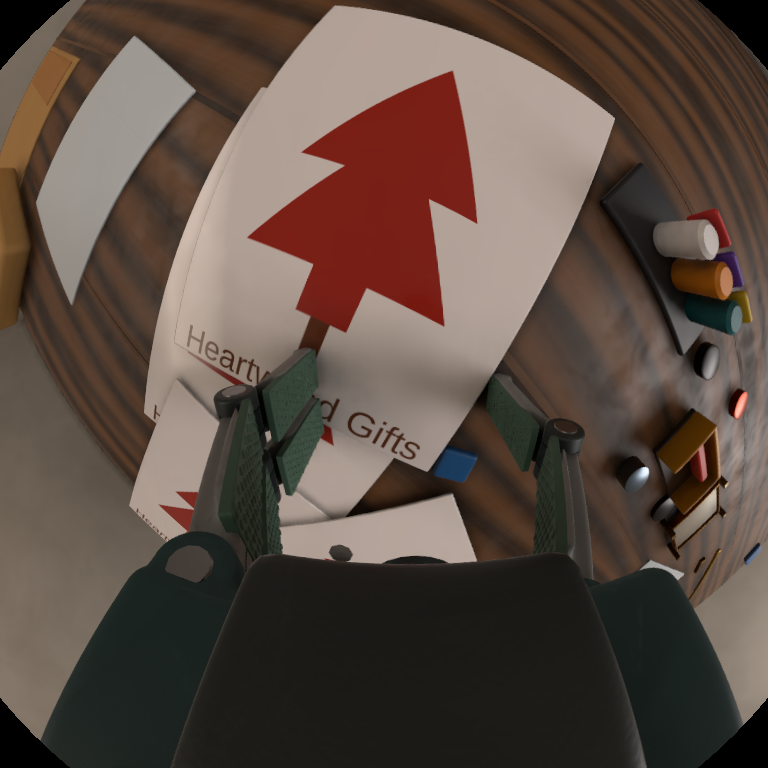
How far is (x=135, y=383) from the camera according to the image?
0.721ft

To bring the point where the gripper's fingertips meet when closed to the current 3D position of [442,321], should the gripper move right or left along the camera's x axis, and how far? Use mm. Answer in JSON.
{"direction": "right", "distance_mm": 22}

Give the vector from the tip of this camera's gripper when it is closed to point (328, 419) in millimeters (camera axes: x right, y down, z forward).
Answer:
(-50, 12, 25)

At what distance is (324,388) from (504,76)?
9.64 inches

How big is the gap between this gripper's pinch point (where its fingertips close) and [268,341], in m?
0.097

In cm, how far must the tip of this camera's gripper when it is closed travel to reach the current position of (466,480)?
9.0

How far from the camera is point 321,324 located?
177mm

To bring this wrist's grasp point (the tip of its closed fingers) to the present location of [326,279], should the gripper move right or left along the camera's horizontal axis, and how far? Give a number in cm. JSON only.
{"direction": "left", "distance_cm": 4.6}

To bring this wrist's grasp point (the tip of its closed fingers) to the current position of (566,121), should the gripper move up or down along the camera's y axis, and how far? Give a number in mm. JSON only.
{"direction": "up", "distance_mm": 179}

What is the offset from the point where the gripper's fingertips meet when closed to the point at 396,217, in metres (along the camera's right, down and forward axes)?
(-0.005, -0.105, -0.025)

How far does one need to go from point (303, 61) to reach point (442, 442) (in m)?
0.286

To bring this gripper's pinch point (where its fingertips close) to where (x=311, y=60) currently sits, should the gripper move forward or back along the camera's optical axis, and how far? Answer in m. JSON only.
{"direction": "back", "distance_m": 0.065}

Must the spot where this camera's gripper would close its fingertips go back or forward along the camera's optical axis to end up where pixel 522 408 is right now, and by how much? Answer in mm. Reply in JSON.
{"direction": "back", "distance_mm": 38}

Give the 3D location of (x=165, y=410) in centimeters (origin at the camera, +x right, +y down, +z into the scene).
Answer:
(-19.5, 2.4, 21.7)

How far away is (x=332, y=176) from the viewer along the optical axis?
143 mm

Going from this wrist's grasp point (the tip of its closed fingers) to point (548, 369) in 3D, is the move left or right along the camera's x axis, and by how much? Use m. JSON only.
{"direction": "right", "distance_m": 0.097}

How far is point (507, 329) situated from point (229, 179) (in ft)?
0.669

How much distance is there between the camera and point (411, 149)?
0.437ft

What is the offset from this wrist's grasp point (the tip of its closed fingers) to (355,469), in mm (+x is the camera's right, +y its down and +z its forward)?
(-33, 52, 43)

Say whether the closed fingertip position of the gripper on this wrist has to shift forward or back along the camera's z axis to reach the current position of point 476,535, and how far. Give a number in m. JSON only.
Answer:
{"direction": "forward", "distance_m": 0.062}
